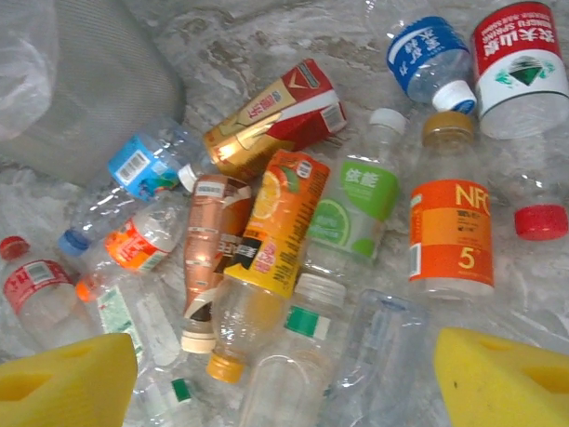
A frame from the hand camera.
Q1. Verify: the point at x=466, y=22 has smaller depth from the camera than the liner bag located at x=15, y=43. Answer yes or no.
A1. No

